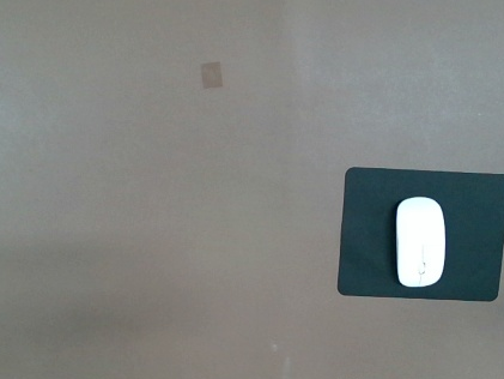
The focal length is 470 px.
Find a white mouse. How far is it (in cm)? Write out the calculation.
Location: (419, 223)
Opposite edges: (420, 197), (420, 286)
Apparent size = 286 − 197 = 89 px
Actual size ≈ 10.9 cm
Depth = focal length × actual size ÷ apparent size = 470 × 10.9 ÷ 89 = 57.6 cm
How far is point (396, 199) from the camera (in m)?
0.577
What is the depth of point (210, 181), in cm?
57.4
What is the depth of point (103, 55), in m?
0.556
